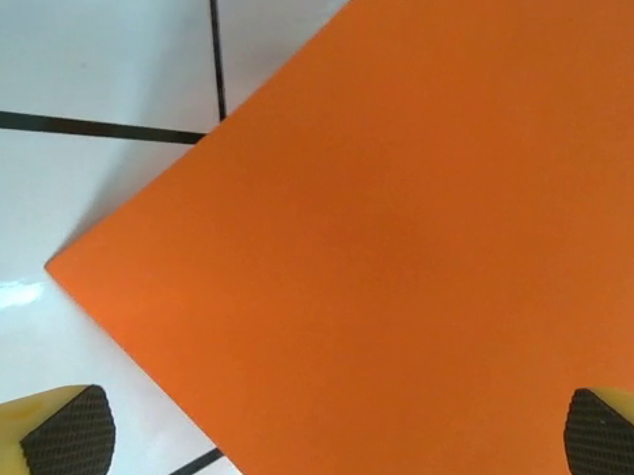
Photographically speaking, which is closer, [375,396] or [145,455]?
[375,396]

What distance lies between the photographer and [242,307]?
133mm

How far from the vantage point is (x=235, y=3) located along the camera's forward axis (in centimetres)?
18.9

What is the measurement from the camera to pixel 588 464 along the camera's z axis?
0.286 ft

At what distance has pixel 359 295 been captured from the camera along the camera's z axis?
122 mm

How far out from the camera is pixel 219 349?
0.448 feet

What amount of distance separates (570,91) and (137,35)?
117 millimetres

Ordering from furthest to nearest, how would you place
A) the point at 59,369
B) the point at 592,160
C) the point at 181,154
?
the point at 181,154 > the point at 59,369 > the point at 592,160

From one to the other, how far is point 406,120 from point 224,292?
6.0 cm

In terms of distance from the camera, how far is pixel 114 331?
13.8 centimetres

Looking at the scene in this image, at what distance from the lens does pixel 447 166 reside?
11.3 centimetres

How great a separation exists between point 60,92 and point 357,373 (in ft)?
0.329

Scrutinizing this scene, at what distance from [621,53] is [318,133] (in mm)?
65

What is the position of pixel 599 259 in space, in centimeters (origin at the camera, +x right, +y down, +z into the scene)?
(5.9, 0.5, 11.1)

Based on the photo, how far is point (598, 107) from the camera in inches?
4.22

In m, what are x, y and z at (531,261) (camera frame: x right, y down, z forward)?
(0.046, 0.005, 0.113)

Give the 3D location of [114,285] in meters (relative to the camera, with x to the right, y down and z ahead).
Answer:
(-0.050, 0.012, 0.135)

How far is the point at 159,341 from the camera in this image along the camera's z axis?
0.138 m

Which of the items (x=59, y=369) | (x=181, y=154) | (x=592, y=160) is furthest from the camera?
(x=181, y=154)

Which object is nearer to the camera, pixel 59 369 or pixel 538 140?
pixel 538 140

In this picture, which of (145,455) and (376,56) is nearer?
(376,56)

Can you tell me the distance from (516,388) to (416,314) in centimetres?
2.8

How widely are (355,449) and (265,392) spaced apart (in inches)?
1.05
